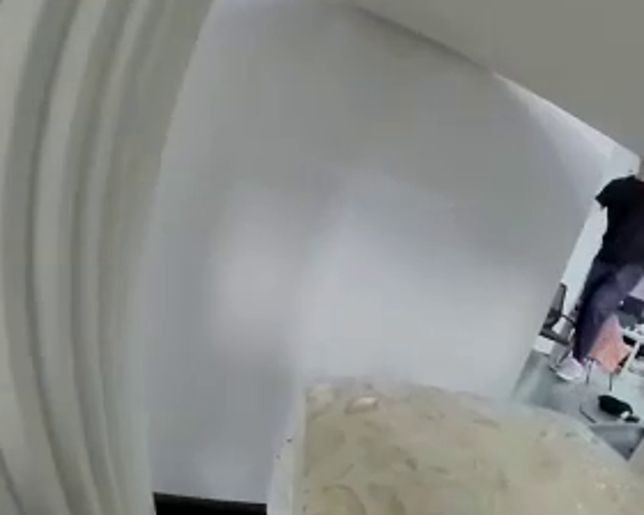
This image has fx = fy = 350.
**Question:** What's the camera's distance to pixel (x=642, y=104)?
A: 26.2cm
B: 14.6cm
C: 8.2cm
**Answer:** A

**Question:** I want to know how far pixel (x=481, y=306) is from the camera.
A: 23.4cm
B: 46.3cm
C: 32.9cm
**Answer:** B

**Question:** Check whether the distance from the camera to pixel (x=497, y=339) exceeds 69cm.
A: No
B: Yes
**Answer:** A

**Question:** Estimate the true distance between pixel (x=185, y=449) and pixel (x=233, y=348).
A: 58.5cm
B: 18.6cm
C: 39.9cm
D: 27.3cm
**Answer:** B

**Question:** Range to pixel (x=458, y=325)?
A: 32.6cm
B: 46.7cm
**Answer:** B

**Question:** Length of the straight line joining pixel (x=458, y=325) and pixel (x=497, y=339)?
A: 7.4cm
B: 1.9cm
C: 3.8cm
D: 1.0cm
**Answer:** A

